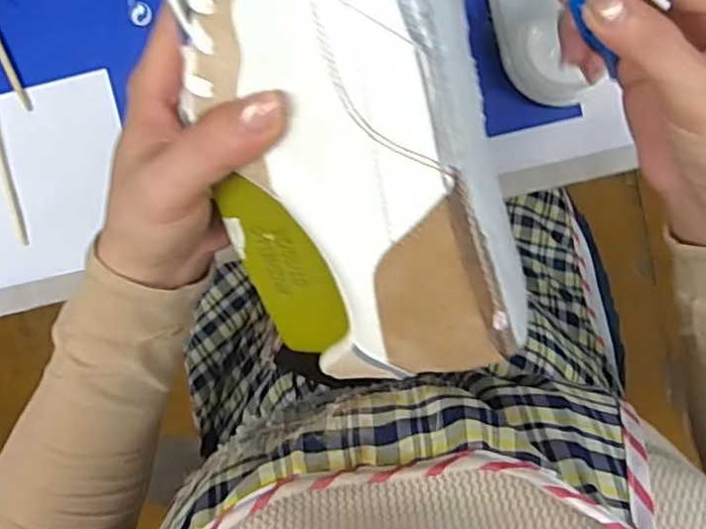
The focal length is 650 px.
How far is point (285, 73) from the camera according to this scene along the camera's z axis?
0.689ft

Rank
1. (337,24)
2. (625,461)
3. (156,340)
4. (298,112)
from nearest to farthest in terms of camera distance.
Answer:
(337,24)
(298,112)
(625,461)
(156,340)

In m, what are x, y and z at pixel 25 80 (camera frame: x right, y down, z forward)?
(-0.235, -0.133, 0.466)

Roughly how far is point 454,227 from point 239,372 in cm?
30.9

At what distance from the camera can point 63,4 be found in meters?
0.46

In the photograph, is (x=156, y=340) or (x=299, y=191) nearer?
(x=299, y=191)

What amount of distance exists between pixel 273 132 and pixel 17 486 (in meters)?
0.24

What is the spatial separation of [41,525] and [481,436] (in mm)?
229

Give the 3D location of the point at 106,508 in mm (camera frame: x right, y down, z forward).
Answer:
(-124, 122, 349)

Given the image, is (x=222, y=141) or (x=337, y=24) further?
(x=222, y=141)

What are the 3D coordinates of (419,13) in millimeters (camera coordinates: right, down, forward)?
(21, -78, 193)

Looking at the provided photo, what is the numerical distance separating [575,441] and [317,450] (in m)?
0.10

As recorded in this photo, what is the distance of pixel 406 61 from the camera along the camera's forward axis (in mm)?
201

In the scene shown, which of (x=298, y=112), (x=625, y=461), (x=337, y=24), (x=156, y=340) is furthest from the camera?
(x=156, y=340)

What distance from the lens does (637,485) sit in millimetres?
233

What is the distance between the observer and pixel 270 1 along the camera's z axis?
0.642ft

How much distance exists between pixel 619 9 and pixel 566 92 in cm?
20.3

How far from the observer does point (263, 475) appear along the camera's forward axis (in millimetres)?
250

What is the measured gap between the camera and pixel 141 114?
25.8 centimetres

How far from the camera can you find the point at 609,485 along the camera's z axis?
9.20 inches

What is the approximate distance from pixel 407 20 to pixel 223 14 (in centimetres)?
6.4

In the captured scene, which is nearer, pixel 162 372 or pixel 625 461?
pixel 625 461

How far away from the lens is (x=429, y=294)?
23.7 cm
